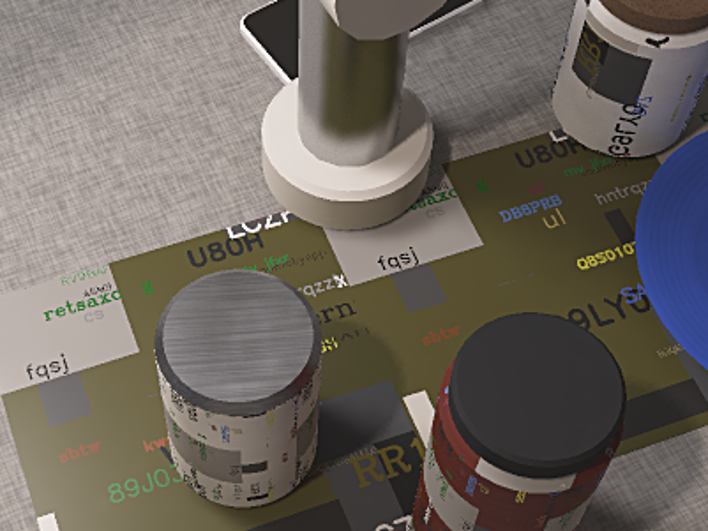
Is the can near (241, 385) nearer the camera than the jar near (643, 34) is? Return a boolean. true
Which of the surface at (228, 441) and the surface at (375, 92) is at the front, depth-wise? surface at (228, 441)
Find the depth of the surface at (249, 501). (Unit: m) Number only. 0.647
Along the viewing direction, how far away is the surface at (239, 325)? (Unit: m) Number only. 0.586
The surface at (267, 503) — depth? (Unit: m) Number only. 0.654
